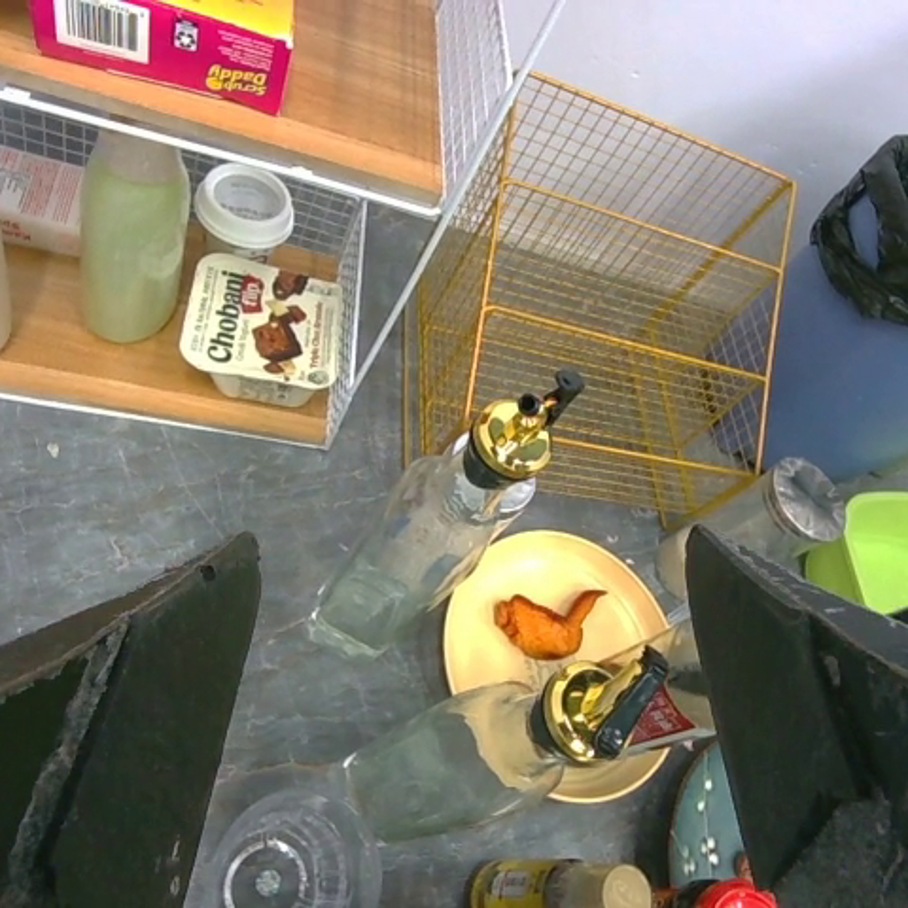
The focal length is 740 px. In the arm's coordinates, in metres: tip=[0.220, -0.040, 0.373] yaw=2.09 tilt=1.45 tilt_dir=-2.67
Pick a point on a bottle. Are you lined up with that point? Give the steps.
Bottle: pixel (135, 180)
Where the gripper would land if it went straight down: (226, 802)
Offset right in the picture ≈ -0.126 m
Offset up in the picture ≈ 0.305 m
Picture right, in the arm's axes = (cos(yaw), sin(yaw)) = (cos(2.09), sin(2.09)) = (-0.496, 0.868)
Picture up, in the arm's axes = (-sin(yaw), cos(yaw)) = (-0.868, -0.496)
Move = offset right * picture right + offset up * picture up = -0.126 * (-0.496, 0.868) + 0.305 * (-0.868, -0.496) = (-0.202, -0.261) m
Target = tip + move = (0.220, -0.040) + (-0.202, -0.261) = (0.018, -0.301) m
Distance to move = sqrt((-0.202)^2 + (-0.261)^2) = 0.330 m
Lined up (within 0.02 m)? 0.330 >= 0.02, so no
